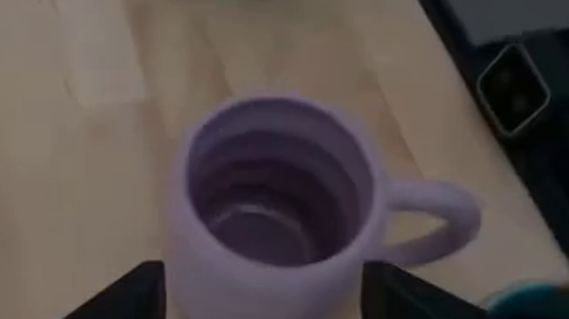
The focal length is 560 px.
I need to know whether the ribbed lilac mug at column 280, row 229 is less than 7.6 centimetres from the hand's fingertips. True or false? false
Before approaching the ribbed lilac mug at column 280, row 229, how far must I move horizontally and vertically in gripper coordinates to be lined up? right 2.0 centimetres; down 6.3 centimetres
